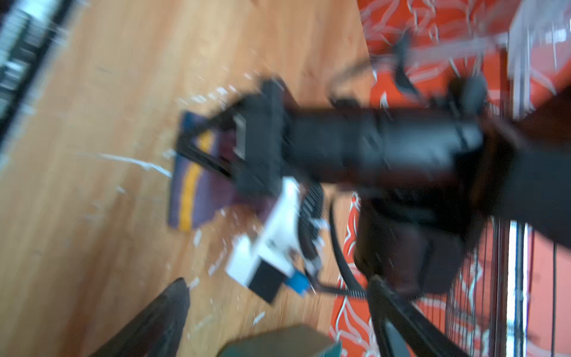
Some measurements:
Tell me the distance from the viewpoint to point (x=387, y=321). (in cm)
Looks like 8.1 cm.

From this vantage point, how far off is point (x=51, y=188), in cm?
Roughly 12.3 cm from the viewpoint.

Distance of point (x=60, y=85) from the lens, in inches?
4.8 in or so.

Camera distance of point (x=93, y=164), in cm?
That's 13.8 cm.

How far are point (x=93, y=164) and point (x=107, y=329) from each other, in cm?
Best guess: 11.9 cm.

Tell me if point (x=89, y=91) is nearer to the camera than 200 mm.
Yes

